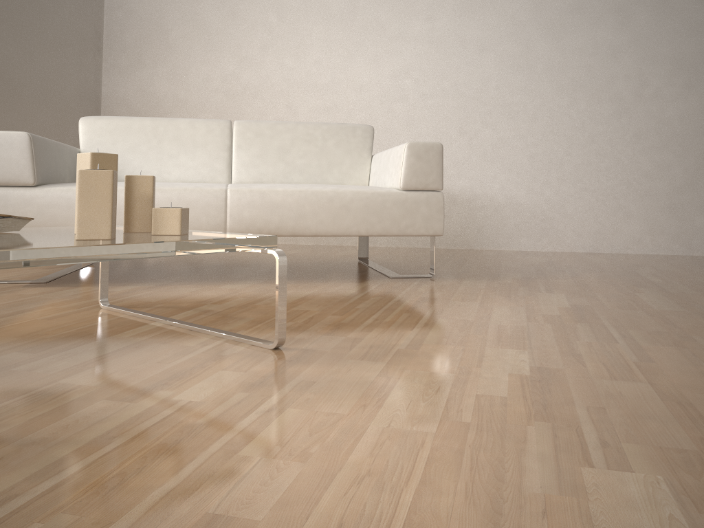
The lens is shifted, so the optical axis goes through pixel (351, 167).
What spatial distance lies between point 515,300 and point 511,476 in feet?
4.40

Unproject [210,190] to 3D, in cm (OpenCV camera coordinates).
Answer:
(-55, 9, 234)

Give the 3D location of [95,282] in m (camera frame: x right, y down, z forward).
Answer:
(-1.01, 0.45, 2.37)

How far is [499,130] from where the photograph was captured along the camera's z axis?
418 cm

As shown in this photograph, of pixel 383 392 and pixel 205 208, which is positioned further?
pixel 205 208

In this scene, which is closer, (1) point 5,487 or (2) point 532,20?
(1) point 5,487

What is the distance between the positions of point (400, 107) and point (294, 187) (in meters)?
2.09

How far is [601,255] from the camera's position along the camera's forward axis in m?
3.78

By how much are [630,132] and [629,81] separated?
338mm

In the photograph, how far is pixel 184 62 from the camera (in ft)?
15.9

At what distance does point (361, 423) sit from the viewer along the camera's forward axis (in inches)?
35.1

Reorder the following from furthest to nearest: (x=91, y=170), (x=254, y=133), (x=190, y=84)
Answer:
1. (x=190, y=84)
2. (x=254, y=133)
3. (x=91, y=170)

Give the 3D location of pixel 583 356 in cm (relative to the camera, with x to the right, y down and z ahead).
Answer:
(50, 41, 129)

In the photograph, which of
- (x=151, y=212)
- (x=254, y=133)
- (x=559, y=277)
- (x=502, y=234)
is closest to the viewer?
(x=151, y=212)

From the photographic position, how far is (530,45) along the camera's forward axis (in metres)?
4.15

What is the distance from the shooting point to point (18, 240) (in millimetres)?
1143

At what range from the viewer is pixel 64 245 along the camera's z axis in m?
1.03

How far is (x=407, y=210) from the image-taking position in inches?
97.0

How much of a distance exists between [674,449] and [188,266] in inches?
98.5

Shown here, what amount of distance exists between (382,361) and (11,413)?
26.1 inches

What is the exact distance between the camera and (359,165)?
3.07m

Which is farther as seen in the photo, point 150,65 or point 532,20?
point 150,65

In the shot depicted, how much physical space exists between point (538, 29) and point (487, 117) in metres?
0.69
